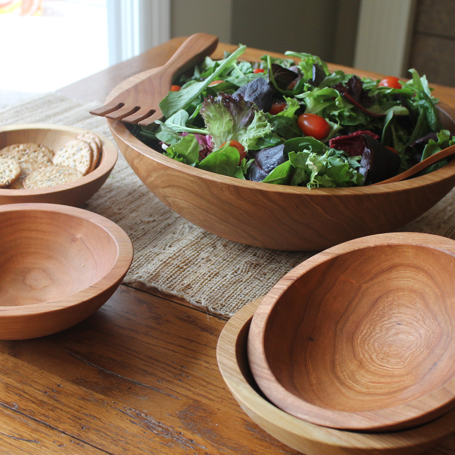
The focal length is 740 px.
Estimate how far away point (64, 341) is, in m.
0.626
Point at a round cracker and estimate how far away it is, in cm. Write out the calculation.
Position in the image: (51, 177)
Opposite edges: (23, 181), (80, 172)
Size in pixels = √((80 − 23)² + (181 − 172)²) = 58 px
Physical size ≈ 6.0 cm
Distance from the camera = focal length × physical size / size in pixels = 740 × 6.0 / 58 = 76.6 cm
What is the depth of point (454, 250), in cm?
58.4
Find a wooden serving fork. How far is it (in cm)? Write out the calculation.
Position in the image: (157, 84)
Opposite edges: (114, 119), (214, 36)
Size in pixels = √((214 − 114)² + (119 − 36)²) = 130 px
Physical size ≈ 14.8 cm
Distance from the camera = focal length × physical size / size in pixels = 740 × 14.8 / 130 = 84.2 cm
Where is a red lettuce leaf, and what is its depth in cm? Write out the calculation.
Position in the image: (351, 143)
Opposite edges: (329, 146), (378, 138)
Size in pixels = √((378 − 329)² + (146 − 138)²) = 50 px
Physical size ≈ 4.9 cm
Distance from the camera = focal length × physical size / size in pixels = 740 × 4.9 / 50 = 72.5 cm
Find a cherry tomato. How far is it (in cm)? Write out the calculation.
Position in the image: (313, 125)
Opposite edges: (297, 118), (328, 132)
Size in pixels = √((328 − 297)² + (132 − 118)²) = 34 px
Physical size ≈ 3.4 cm
Distance from the camera = focal length × physical size / size in pixels = 740 × 3.4 / 34 = 74.0 cm
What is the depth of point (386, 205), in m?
0.665
